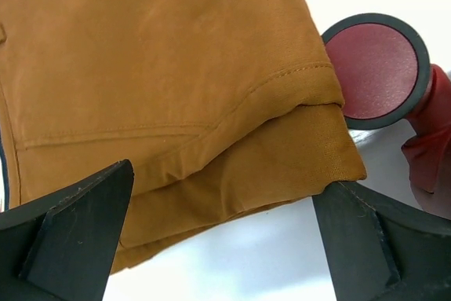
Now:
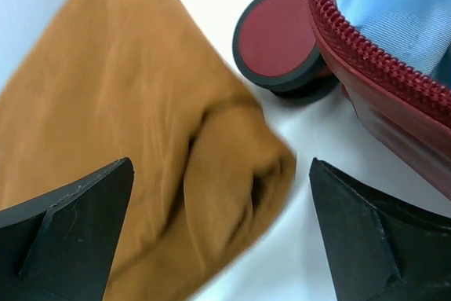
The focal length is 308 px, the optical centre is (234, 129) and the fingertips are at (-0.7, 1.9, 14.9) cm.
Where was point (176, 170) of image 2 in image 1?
[235, 138]
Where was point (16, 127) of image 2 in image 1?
[35, 4]
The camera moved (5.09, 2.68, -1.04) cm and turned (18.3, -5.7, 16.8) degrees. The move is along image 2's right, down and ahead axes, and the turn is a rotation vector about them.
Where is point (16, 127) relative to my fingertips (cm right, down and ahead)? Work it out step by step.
In image 1: (35, 4)
Lens distortion: small
Corrected for the turn = (35, 4) rotated by (-18.3, 5.7, -16.8) degrees = (72, 162)
Disparity in x = 72 - 16 = 56 px
Pixels from centre = 72 - 234 = -162 px
Depth = (focal length × move right - pixels from centre × move ahead) / disparity = (308 × 5.09 - (-162) × (-1.04)) / 56 = (1567.72 - 168.48) / 56 = 1399.24 / 56 = 25.0 cm
Right of the camera ≈ -17.9 cm
Down from the camera ≈ -0.2 cm
Offset = (right, down, depth) - fingertips = (-17.9, -0.2, 25.0) - (-0.7, 1.9, 14.9) = (-17.2, -2.1, 10.1) cm
Between the fingers? no
